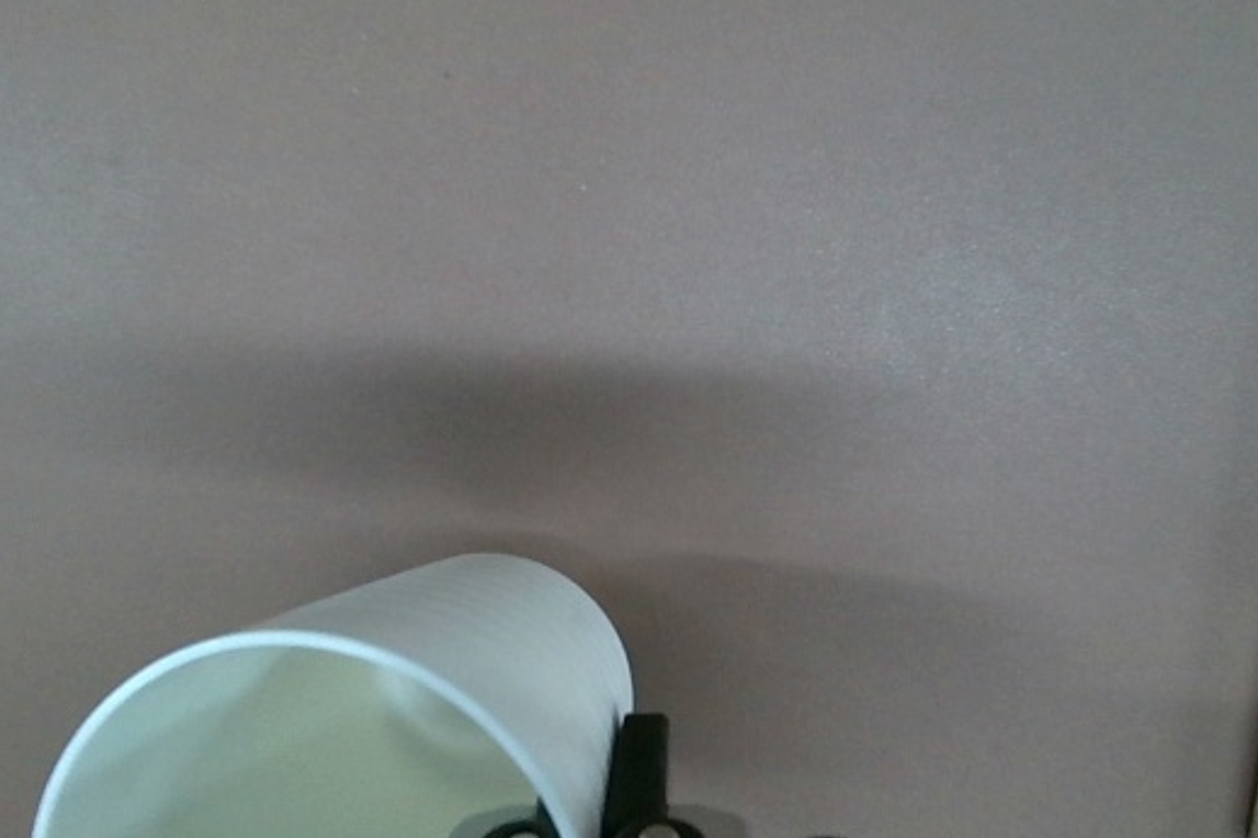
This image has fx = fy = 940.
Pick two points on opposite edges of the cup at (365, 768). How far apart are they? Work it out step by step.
Physical size ≈ 7.4 cm
Edges: (52, 774), (605, 765)
Size in pixels = √((605 − 52)² + (774 − 765)²) = 553 px
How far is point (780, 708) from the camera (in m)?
0.225
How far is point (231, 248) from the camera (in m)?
0.228
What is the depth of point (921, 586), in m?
0.221
